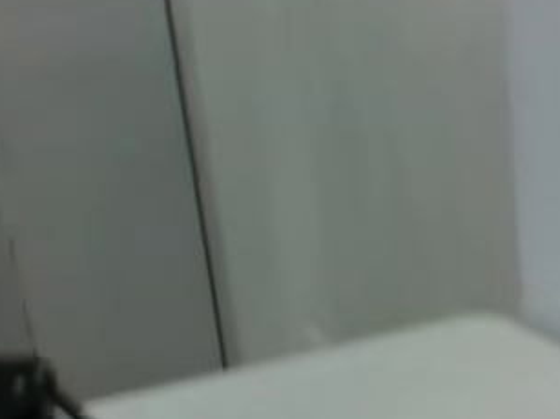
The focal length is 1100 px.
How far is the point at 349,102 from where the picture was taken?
1724 mm

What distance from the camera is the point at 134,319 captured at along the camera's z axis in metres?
2.685

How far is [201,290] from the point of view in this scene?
2723mm

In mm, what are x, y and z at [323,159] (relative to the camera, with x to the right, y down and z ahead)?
(74, -85, 1869)

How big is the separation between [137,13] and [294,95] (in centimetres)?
71.8

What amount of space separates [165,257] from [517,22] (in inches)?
74.79

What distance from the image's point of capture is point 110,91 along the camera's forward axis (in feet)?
8.322

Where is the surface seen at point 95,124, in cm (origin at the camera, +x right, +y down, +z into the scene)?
(-42.2, -19.4, 254.3)

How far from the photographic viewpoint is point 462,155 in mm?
1422

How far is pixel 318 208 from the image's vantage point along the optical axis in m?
1.944

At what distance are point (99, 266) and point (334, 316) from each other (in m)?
0.836

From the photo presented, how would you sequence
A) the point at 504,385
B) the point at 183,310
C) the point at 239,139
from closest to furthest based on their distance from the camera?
the point at 504,385, the point at 239,139, the point at 183,310

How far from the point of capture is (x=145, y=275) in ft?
8.758

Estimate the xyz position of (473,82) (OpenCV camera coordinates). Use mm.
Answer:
(235, -154, 1364)

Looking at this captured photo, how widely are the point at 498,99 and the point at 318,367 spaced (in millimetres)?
602

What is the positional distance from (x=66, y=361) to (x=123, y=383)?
6.10 inches

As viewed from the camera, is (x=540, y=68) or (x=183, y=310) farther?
(x=183, y=310)

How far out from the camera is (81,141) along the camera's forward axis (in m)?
2.542

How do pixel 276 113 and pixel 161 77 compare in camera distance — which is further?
pixel 161 77

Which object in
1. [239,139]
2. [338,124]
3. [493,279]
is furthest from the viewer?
[239,139]

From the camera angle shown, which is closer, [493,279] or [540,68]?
[540,68]

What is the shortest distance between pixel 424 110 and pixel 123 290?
1.334m

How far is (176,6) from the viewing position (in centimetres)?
249.7
